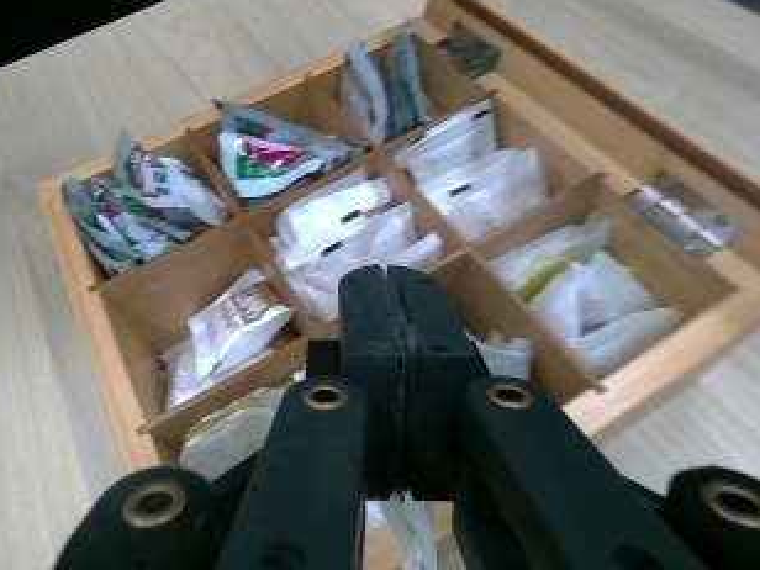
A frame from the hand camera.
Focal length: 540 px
**Question:** Swinging the camera right or left: which one points it more at the lid hinge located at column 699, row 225?
**Answer:** right

**Question:** Suppose you trimmed away the left half of the picture. Would most of the lid hinge remain?
**Answer:** yes

